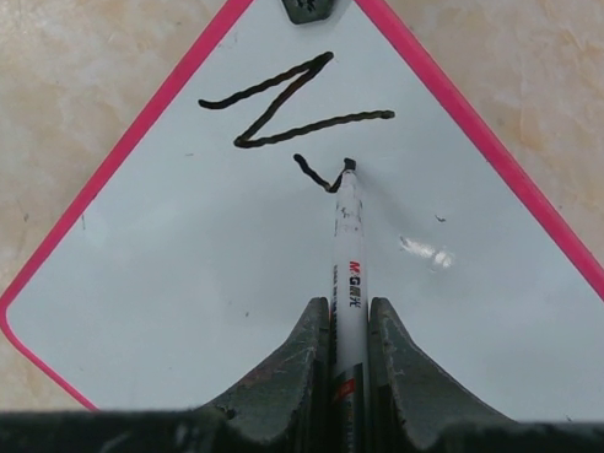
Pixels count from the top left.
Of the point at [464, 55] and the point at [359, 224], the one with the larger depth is the point at [464, 55].
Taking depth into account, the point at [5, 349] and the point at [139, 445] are 14.0 in apart.
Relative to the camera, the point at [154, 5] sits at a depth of 14.1 in.
